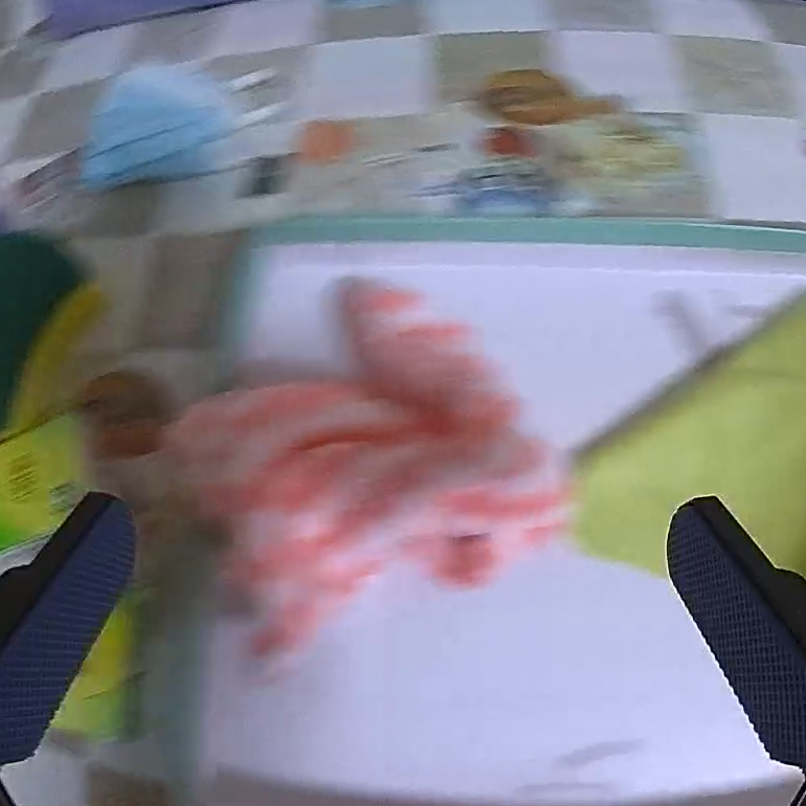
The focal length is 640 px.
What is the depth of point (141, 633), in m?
0.216
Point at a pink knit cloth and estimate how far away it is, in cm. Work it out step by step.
Position in the image: (385, 452)
Opposite edges: (225, 553), (500, 376)
Span in the image = √((500 − 225)² + (553 − 376)²) = 327 px
Actual span ≈ 10.0 cm
Distance = focal length × actual span ÷ span in the image = 640 × 10.0 ÷ 327 = 19.6 cm
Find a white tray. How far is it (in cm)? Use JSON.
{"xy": [595, 234], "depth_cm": 24.2}
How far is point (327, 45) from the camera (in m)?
0.339
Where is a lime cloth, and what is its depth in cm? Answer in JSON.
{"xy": [752, 452], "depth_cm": 20.5}
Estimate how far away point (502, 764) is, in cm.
17.9
